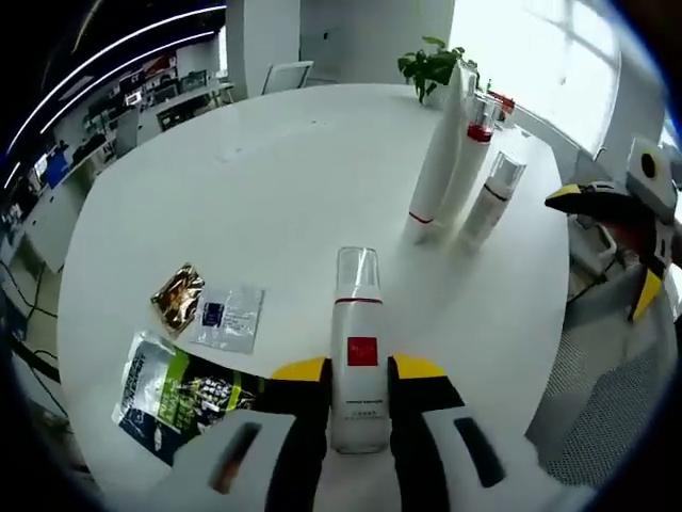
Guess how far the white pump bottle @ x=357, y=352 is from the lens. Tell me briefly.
100 mm or so.

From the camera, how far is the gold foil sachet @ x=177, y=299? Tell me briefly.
Approximately 177 mm.

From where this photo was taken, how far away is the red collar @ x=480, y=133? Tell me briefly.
Looks like 166 mm.

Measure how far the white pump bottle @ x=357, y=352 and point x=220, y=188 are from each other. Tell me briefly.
approx 315 mm

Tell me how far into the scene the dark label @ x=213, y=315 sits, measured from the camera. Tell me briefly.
That's 173 mm.

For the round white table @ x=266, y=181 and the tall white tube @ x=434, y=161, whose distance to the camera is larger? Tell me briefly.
That would be the round white table.

